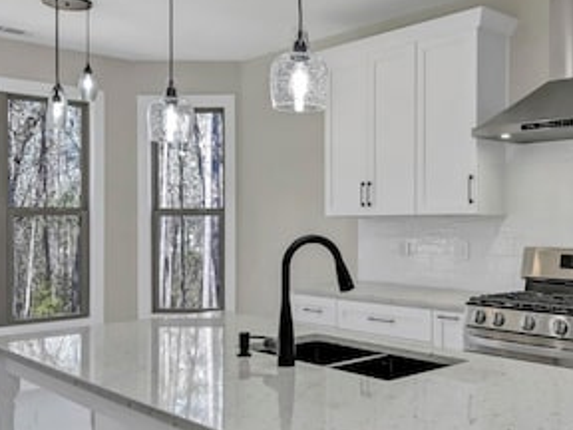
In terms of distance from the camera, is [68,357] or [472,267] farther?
[472,267]

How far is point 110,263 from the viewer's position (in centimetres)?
603

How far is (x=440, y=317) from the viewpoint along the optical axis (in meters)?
3.73

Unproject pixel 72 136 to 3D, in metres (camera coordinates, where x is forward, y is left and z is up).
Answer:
(6.00, 1.71, 0.63)

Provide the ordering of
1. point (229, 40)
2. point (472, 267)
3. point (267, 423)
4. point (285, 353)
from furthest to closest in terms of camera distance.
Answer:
point (229, 40), point (472, 267), point (285, 353), point (267, 423)

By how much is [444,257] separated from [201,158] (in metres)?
2.55

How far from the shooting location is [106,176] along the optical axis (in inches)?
237

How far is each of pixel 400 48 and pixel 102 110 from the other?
2771mm

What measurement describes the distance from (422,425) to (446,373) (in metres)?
0.50

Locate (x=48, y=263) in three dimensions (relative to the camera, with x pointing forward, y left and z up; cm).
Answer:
(588, 187, -39)

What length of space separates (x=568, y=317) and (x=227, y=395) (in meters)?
1.90

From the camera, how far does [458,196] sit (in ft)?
13.1

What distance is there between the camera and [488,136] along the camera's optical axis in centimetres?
379

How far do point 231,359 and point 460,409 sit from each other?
841mm

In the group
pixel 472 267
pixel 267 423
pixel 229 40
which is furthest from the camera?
pixel 229 40

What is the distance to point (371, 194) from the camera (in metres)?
4.49

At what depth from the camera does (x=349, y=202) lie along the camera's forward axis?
465cm

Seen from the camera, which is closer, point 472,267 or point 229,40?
point 472,267

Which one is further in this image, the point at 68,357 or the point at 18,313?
the point at 18,313

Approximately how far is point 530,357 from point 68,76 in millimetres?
4323

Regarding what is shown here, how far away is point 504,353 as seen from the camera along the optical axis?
332 centimetres

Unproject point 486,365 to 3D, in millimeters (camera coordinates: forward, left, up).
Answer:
(2055, -593, -445)

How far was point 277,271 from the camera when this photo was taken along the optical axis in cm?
573
